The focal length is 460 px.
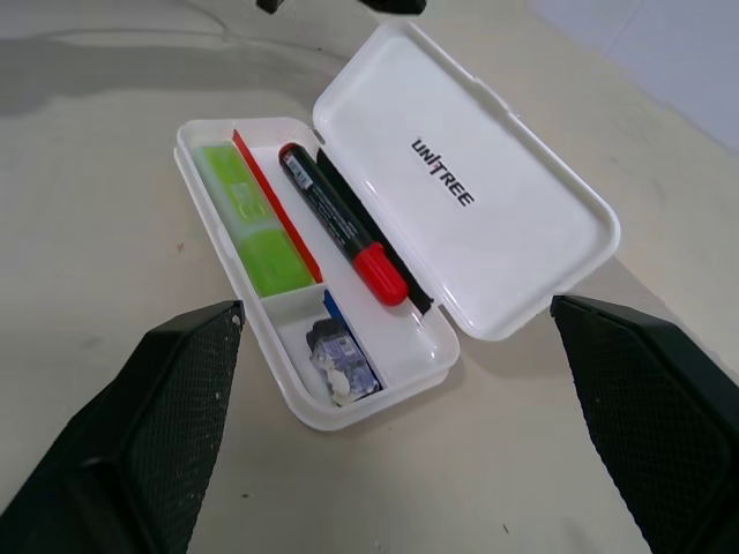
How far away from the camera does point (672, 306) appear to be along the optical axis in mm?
317

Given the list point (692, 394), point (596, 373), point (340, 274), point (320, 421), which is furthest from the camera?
point (340, 274)

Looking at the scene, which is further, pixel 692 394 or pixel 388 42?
pixel 388 42

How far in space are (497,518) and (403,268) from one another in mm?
125

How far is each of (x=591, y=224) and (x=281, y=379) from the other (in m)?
0.15

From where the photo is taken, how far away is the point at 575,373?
9.3 cm

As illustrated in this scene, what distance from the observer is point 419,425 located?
0.21m

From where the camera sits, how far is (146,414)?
0.199 feet

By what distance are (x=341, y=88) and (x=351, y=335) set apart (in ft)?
0.56

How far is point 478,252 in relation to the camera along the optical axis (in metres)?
0.23

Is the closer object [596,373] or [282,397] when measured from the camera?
[596,373]

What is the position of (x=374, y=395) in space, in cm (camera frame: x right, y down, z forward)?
(0.5, 5.1, 19.6)

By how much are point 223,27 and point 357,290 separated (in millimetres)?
283

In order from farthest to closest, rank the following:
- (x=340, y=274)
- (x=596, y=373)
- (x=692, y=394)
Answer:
(x=340, y=274) > (x=596, y=373) > (x=692, y=394)

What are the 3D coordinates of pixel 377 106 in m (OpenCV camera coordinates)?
(0.008, -0.106, 0.282)

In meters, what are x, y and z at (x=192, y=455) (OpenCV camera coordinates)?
(-0.027, 0.029, 0.072)

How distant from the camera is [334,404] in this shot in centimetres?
20.5

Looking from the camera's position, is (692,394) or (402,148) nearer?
(692,394)

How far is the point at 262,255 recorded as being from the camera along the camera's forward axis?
0.23 metres

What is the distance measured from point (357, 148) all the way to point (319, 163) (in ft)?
0.09

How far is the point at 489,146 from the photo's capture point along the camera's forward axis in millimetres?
238

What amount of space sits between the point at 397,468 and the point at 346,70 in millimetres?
242

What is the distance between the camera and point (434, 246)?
0.25 meters
